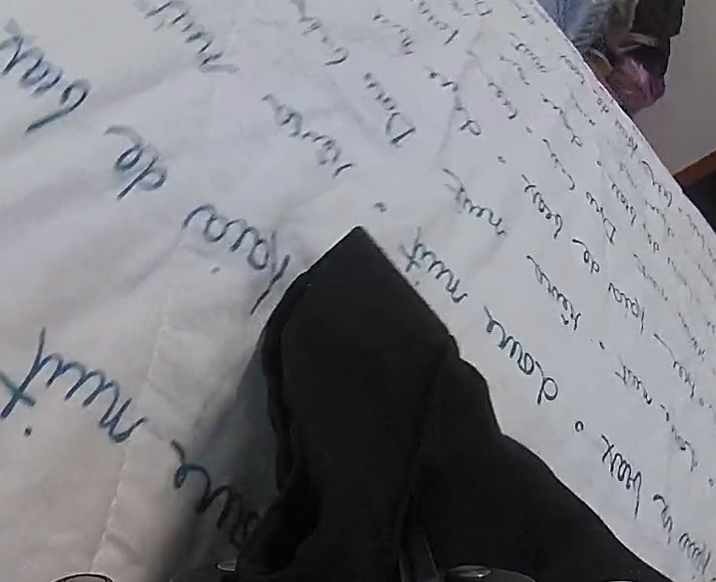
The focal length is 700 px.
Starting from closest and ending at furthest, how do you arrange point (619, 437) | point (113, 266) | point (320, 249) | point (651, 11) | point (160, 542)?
point (160, 542), point (113, 266), point (320, 249), point (619, 437), point (651, 11)

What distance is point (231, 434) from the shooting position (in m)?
0.175

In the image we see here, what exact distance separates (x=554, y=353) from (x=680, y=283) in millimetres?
273

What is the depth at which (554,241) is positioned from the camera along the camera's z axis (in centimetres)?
37.1

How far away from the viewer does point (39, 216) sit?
166mm

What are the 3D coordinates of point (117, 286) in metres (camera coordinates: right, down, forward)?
(-0.062, -0.002, 0.173)

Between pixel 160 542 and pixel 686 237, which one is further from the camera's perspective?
pixel 686 237

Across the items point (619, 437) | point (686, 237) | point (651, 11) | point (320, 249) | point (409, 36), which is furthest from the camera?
point (651, 11)

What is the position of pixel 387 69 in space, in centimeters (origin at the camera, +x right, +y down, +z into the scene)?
(1.4, -11.0, 33.4)

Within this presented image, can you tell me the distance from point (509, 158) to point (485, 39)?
0.129m

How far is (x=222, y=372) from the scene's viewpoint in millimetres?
183

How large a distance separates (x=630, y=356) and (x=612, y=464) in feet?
0.303

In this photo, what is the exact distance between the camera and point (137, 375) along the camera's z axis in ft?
0.543

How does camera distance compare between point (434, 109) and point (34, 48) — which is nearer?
point (34, 48)

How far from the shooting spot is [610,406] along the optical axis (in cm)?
32.5

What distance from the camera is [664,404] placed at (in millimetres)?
375

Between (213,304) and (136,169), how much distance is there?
0.047 meters

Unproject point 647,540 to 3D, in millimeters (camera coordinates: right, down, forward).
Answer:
(137, 114, 293)

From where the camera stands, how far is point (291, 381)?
174 millimetres

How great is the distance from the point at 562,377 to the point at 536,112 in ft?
0.745

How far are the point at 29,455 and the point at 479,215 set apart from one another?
236mm

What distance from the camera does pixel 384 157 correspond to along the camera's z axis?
290 millimetres

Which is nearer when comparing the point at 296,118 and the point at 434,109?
the point at 296,118
